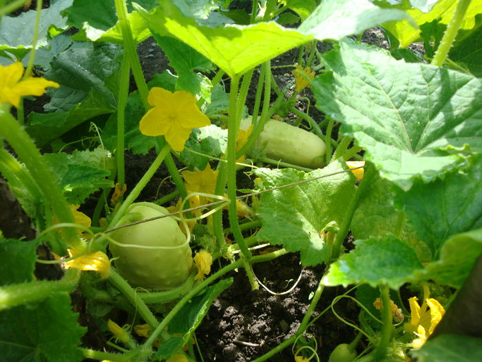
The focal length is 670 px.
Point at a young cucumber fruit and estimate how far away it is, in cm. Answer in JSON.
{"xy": [151, 258], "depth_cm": 56.2}
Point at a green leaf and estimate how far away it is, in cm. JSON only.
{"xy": [400, 111], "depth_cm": 49.0}
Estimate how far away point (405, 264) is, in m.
0.421
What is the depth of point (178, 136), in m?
0.560
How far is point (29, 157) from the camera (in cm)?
44.4
